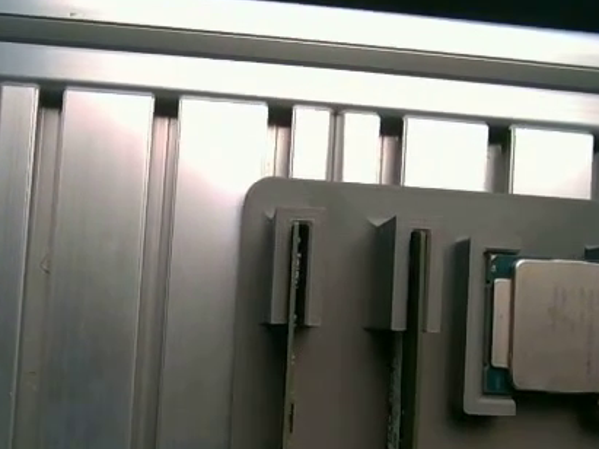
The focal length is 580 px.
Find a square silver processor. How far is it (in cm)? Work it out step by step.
Position in the image: (569, 302)
Opposite edges: (566, 393), (569, 261)
Size in pixels = sqrt((569 - 566)^2 + (393 - 261)^2) = 132 px
Actual size ≈ 4.2 cm
Depth = focal length * actual size / size in pixels = 580 * 4.2 / 132 = 18.5 cm
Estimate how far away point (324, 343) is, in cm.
19.2
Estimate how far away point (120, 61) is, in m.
0.199
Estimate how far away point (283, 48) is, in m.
0.203
